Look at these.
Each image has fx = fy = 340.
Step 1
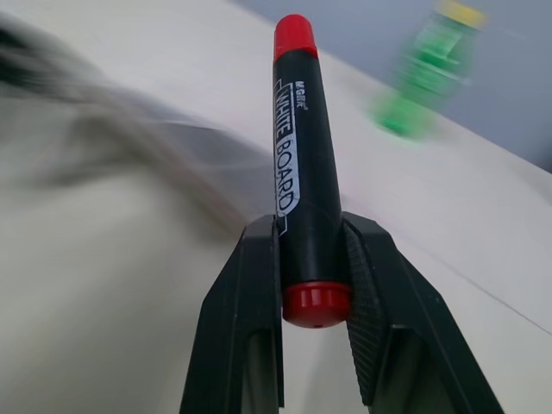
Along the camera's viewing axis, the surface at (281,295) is 79 millimeters out.
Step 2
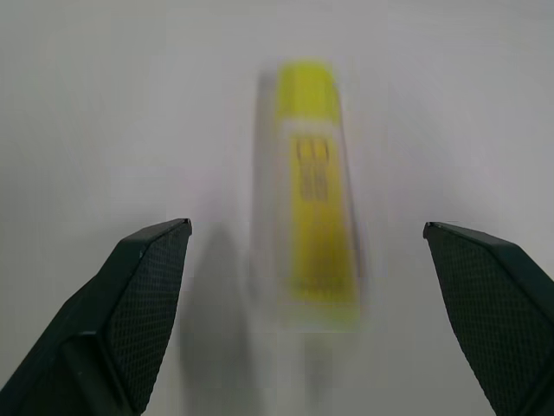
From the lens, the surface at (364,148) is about 150 millimeters away.
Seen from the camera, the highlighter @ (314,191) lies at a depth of 127 millimeters.
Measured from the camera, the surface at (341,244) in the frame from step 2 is 117 millimeters away.
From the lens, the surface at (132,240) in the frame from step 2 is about 76 millimeters away.
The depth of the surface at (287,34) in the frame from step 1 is 135 millimeters.
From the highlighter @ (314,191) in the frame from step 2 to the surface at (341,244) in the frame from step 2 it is 23 millimeters.
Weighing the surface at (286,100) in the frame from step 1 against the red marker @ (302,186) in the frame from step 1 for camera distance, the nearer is the red marker @ (302,186) in the frame from step 1.
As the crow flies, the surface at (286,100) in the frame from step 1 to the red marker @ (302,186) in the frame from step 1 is 36 millimeters.
